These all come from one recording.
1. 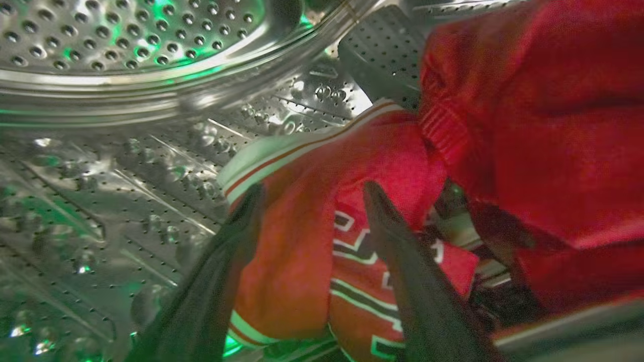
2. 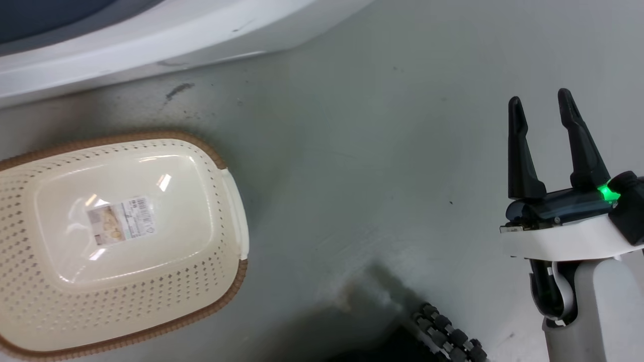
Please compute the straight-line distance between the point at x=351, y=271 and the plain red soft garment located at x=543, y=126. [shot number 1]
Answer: about 4.0 inches
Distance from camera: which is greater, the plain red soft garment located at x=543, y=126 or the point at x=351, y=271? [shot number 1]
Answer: the point at x=351, y=271
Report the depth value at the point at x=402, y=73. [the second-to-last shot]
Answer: about 9.4 inches
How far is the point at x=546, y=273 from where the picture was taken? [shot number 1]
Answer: about 3.8 inches
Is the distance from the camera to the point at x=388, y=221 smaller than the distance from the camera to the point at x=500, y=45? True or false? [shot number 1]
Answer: true
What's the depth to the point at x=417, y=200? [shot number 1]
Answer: about 5.2 inches
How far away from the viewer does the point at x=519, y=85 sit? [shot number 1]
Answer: about 3.9 inches
